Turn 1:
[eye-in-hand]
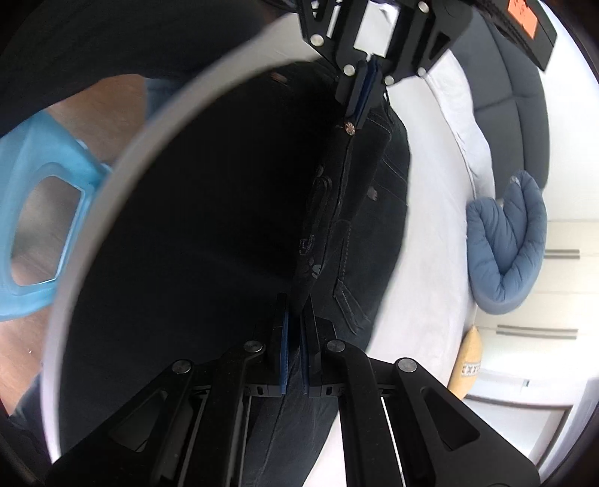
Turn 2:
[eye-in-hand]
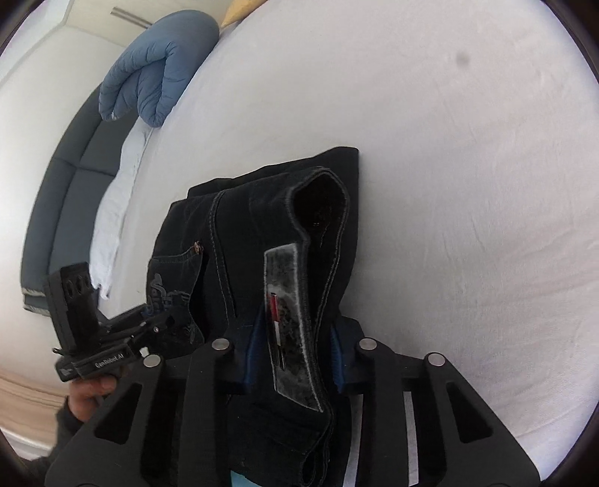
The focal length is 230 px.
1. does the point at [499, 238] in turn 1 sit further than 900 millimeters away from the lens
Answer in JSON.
{"answer": false}
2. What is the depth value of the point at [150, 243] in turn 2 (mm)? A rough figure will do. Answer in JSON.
{"answer_mm": 418}
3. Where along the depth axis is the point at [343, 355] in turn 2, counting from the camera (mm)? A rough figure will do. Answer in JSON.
{"answer_mm": 74}
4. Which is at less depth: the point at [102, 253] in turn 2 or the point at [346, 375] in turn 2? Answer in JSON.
{"answer": "point at [346, 375] in turn 2"}
